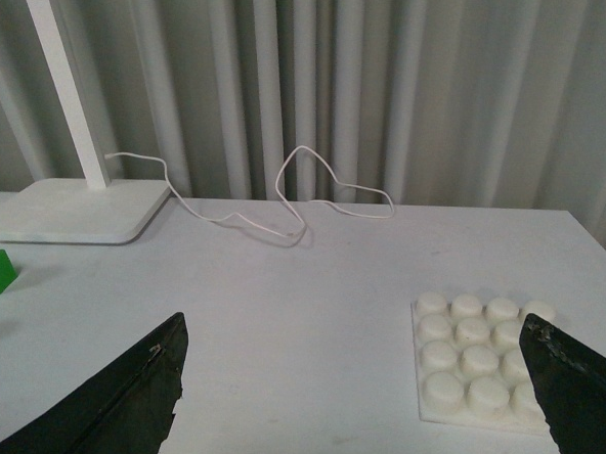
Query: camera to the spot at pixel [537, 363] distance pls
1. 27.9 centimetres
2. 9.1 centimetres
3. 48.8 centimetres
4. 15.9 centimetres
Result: 2
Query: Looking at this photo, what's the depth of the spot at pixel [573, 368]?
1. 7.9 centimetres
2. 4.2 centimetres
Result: 1
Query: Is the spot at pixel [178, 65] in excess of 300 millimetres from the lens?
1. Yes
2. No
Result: 1
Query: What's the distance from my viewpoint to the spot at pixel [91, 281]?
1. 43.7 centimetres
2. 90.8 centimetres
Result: 1
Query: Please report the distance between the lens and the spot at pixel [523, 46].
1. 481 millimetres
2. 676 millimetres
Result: 1
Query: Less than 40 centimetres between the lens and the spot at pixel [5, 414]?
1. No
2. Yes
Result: 2
